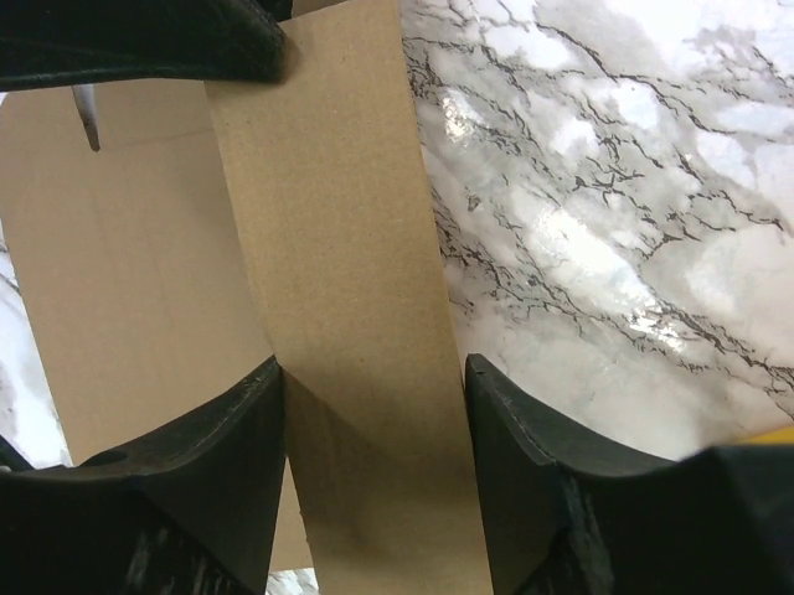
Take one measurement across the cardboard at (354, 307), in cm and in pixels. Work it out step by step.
Real span ≈ 4.8 cm
Edge pixels: (264, 323), (445, 292)
Span in pixels = sqrt((445 - 264)^2 + (323 - 292)^2) = 184 px
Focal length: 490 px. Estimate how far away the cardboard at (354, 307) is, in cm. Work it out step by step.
Depth = focal length * real span / span in pixels = 490 * 4.8 / 184 = 12.8 cm
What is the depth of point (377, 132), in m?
0.116
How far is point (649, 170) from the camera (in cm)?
19.1
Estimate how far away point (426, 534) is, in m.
0.134
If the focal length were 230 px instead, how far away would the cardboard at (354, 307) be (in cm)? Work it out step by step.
Depth = focal length * real span / span in pixels = 230 * 4.8 / 184 = 6.0 cm
